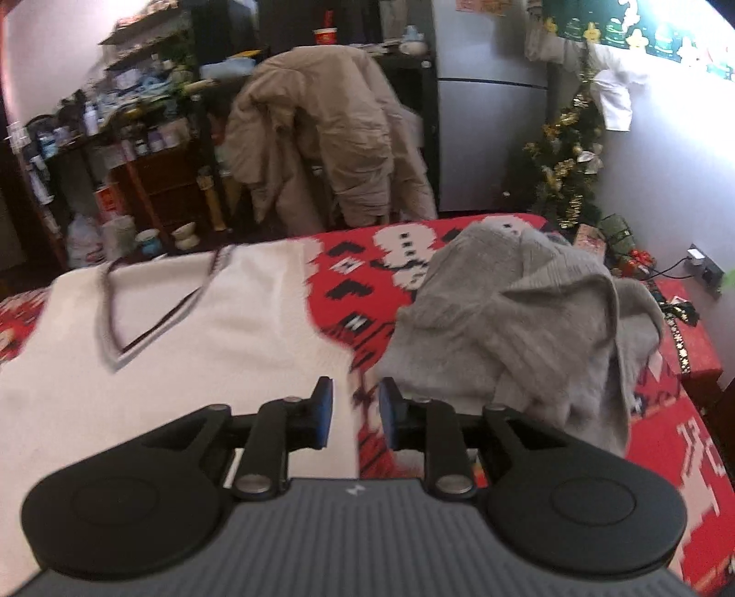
The point at (x=347, y=183) is less than 0.4 m from camera, true? (yes/no)
Answer: no
Need depth of the point at (x=407, y=45) from the camera. Answer in m. Just the number.
Answer: 1.074
What's the distance from my viewpoint to the point at (x=206, y=97)? Answer in m. Just the number.
Answer: 1.144
Between the point at (x=347, y=183) and the point at (x=597, y=211), what's the distance? Answer in m. Just the number.
Answer: 0.967
